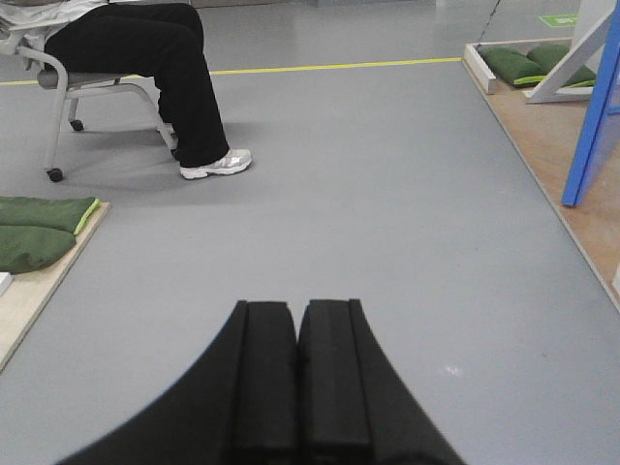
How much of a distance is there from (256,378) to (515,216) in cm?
158.8

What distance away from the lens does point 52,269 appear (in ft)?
4.914

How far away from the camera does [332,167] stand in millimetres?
1885

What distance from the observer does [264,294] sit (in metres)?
1.340

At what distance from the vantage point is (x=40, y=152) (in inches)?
87.60

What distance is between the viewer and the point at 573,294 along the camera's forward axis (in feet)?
4.110

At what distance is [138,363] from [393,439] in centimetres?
122.3

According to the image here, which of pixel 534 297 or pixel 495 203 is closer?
pixel 534 297

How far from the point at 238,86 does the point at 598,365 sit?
2153 mm

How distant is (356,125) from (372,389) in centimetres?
211.0

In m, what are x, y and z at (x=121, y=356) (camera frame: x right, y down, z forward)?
(-0.447, 0.372, 1.213)

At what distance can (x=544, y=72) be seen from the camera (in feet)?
7.525

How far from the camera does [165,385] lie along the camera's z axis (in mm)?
1130

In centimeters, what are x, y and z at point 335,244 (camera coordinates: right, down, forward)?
(11.4, 11.0, 149.8)

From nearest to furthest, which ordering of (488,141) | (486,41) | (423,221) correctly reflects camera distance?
(423,221)
(488,141)
(486,41)

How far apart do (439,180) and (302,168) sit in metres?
0.521

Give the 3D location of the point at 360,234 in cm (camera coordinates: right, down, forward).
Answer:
(19.6, 8.1, 152.4)

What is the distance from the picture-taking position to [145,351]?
1.221 metres

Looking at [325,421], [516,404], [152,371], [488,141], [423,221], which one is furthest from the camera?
[488,141]

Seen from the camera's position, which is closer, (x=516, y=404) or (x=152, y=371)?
(x=516, y=404)

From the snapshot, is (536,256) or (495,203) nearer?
(536,256)

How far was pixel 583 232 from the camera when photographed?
1422mm

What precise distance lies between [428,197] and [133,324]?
3.374ft
